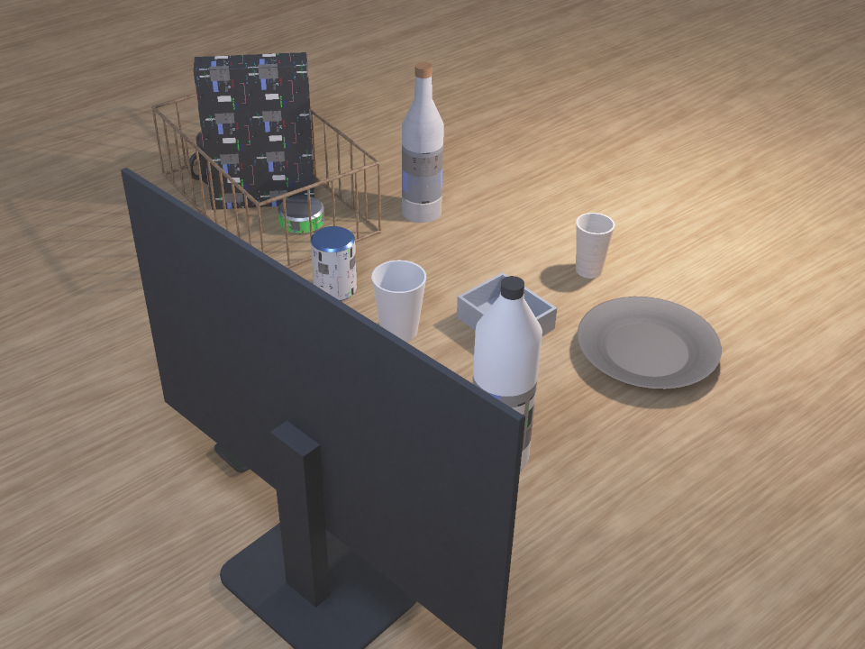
* **pixel (x=745, y=269) distance from viewpoint (feet):** 6.3
* **range to the cup located at (x=592, y=243) (feet):** 6.1
* **distance from camera to the plate located at (x=649, y=342) (feet):** 5.8
* **the monitor located at (x=334, y=438) distance from lens (feet):** 3.8
